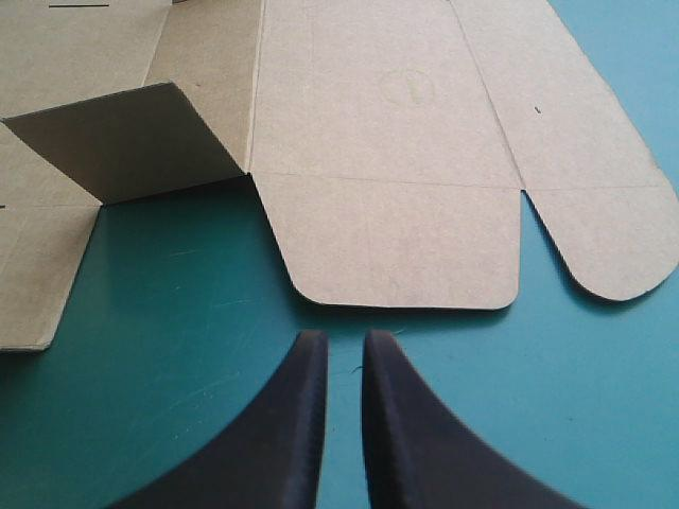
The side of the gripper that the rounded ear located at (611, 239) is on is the right.
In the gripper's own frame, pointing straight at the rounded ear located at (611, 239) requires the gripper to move down.
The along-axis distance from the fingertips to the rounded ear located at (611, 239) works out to 196 mm.
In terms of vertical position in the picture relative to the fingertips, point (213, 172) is further up.
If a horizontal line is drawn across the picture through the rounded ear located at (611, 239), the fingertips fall below it.
